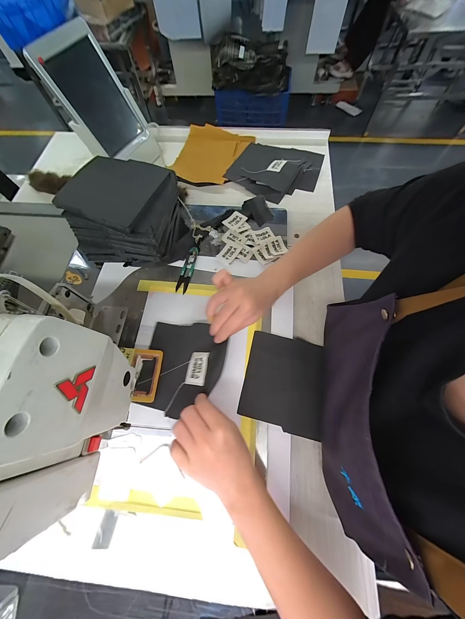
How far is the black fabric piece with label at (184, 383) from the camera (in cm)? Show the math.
Edges: (199, 322), (167, 417)
Actual size: about 16.0 cm
Size in the image = sqrt((199 - 167)^2 + (417 - 322)^2) = 100 px
Focal length: about 230 px
Depth = focal length * actual size / size in the image = 230 * 16.0 / 100 = 36.8 cm
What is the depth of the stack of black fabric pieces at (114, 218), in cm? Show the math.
Edges: (52, 202), (182, 202)
Actual size: about 25.4 cm
Size in the image = 182 - 52 = 130 px
Depth = focal length * actual size / size in the image = 230 * 25.4 / 130 = 44.9 cm
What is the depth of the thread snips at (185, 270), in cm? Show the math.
Edges: (194, 246), (177, 291)
Actual size: about 9.8 cm
Size in the image = sqrt((194 - 177)^2 + (291 - 246)^2) = 48 px
Depth = focal length * actual size / size in the image = 230 * 9.8 / 48 = 47.0 cm
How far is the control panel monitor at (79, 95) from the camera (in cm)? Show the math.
Edges: (54, 29), (131, 154)
Actual size: about 31.0 cm
Size in the image = sqrt((131 - 54)^2 + (154 - 29)^2) = 147 px
Depth = focal length * actual size / size in the image = 230 * 31.0 / 147 = 48.5 cm
